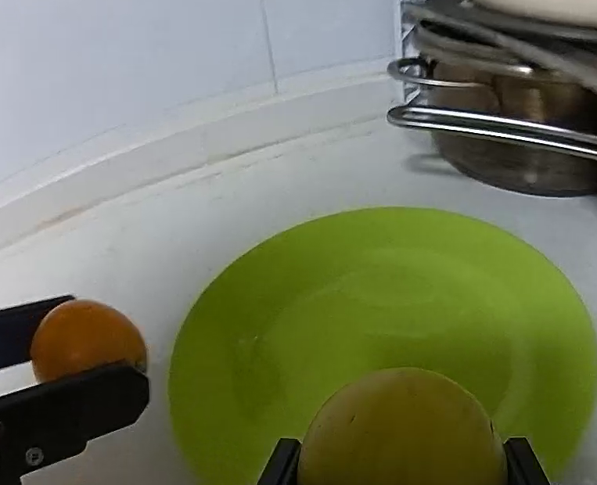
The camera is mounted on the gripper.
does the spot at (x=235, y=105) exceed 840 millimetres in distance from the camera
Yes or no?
No.

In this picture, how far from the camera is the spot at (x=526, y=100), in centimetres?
29.3 centimetres.

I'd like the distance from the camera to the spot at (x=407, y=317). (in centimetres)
Around 26.0 centimetres.

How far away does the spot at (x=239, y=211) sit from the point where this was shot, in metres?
It's 0.394 metres away.

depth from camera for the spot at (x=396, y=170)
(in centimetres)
40.2 centimetres.

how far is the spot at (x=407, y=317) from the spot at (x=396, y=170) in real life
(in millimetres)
Best guess: 176 millimetres.

